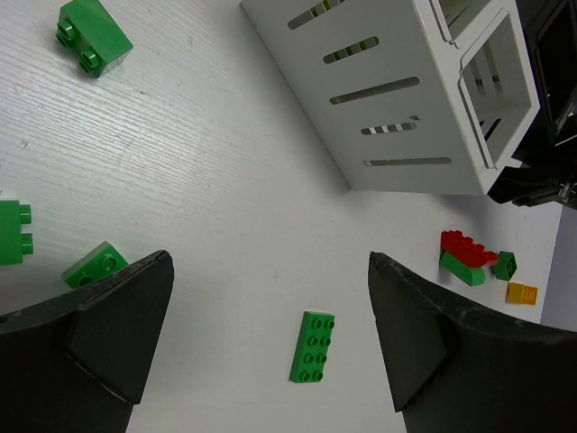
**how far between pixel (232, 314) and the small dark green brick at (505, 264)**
0.441 meters

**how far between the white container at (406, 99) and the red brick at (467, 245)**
0.272 meters

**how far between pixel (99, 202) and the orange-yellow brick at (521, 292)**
0.638 meters

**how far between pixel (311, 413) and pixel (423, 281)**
0.292 meters

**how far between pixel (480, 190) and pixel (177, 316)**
0.232 meters

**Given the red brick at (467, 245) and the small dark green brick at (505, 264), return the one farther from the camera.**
the small dark green brick

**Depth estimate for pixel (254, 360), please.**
0.299 meters

